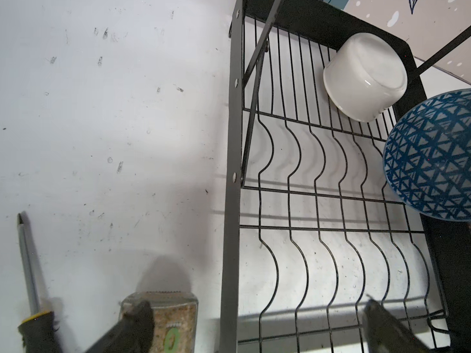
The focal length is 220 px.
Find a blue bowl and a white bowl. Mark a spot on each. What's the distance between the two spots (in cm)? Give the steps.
Blue bowl: at (458, 153), depth: about 21.5 cm
White bowl: at (364, 76), depth: about 26.8 cm
Offset in the image plane: about 11.7 cm
Depth offset = 26.8 - 21.5 = 5.3 cm
Distance = sqrt(offset in the image plane^2 + depth offset^2) = sqrt(11.7^2 + 5.3^2) = 12.8 cm
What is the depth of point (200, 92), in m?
0.27
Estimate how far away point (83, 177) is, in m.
0.20
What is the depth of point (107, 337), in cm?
7.3
